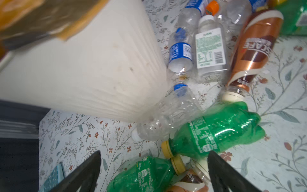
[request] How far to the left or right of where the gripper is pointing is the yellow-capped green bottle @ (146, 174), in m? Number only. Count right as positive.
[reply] -0.013
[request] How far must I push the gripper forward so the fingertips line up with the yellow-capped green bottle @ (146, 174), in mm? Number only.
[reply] 62
